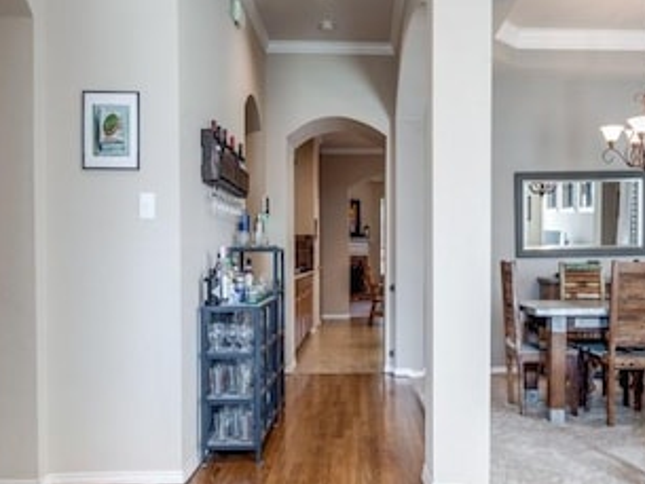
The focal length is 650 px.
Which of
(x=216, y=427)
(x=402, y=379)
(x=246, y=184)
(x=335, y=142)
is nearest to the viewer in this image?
(x=216, y=427)

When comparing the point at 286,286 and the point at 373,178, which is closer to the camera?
the point at 286,286

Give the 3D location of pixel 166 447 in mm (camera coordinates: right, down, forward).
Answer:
(-734, 984, 3160)

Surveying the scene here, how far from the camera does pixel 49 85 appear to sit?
3184 mm

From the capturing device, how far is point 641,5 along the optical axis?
16.7 feet

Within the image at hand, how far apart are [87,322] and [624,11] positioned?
15.6 feet

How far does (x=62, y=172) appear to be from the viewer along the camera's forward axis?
317cm

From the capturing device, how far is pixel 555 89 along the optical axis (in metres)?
6.15

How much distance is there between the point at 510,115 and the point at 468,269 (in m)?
3.81

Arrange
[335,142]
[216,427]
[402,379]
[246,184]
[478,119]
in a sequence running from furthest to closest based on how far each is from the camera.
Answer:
1. [335,142]
2. [402,379]
3. [246,184]
4. [216,427]
5. [478,119]

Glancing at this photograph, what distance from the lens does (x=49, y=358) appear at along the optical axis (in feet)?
10.3

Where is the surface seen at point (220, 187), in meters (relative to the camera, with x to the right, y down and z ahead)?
(-0.59, -0.32, 3.99)

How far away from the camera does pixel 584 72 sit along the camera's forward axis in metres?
5.93

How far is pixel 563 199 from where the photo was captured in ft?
20.0

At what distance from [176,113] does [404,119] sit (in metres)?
3.02

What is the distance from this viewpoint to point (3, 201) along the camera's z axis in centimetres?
309

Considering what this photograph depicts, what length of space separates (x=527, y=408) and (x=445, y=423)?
6.20ft

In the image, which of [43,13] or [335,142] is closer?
[43,13]

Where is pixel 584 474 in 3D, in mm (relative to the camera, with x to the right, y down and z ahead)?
(1309, 1159, 3076)

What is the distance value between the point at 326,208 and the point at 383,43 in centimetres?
641

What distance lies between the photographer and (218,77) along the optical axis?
403 cm

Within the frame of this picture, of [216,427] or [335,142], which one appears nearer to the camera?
[216,427]

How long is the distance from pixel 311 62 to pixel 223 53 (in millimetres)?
1927
